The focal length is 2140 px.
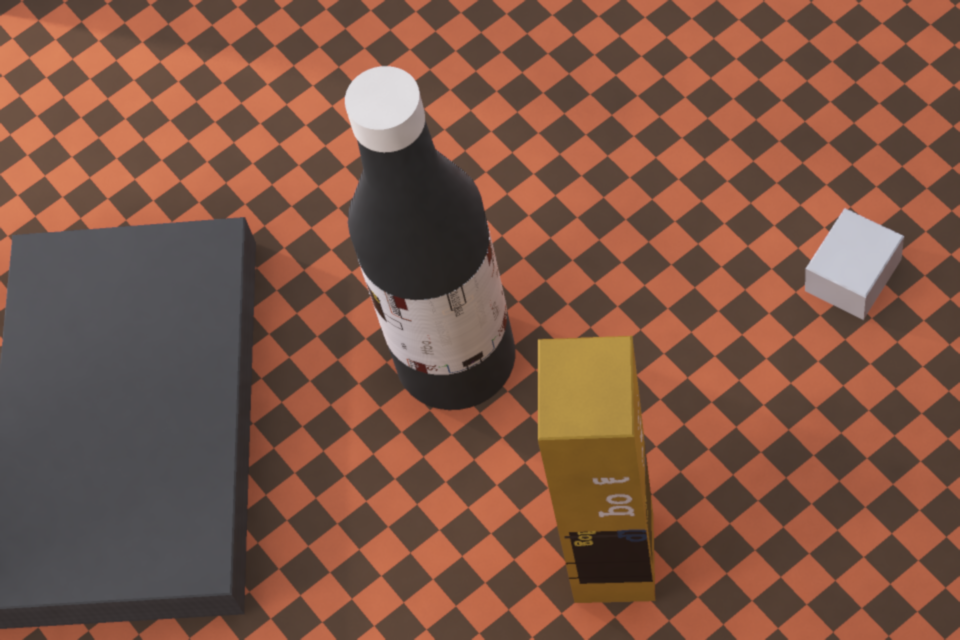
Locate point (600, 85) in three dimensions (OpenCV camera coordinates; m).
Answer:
(0.063, -0.123, 1.121)

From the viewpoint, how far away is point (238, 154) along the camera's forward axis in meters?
1.127

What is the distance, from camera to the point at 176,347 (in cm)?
104.6

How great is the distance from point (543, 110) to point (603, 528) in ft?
0.948

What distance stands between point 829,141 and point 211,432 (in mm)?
345

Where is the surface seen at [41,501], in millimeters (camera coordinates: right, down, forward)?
(-208, 86, 1016)

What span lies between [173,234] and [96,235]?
0.040 meters

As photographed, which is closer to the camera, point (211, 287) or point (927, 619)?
point (927, 619)

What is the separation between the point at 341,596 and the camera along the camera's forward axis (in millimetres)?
1006

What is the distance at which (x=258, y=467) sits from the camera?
3.418 ft

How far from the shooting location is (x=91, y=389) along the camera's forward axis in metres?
1.040

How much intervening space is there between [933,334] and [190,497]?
1.193ft

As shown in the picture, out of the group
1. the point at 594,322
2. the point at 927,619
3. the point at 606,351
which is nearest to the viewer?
the point at 606,351

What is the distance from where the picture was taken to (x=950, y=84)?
1.096 meters

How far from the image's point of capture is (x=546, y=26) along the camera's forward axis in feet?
3.746

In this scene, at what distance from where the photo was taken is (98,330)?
105.5cm

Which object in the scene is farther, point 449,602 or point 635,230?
point 635,230
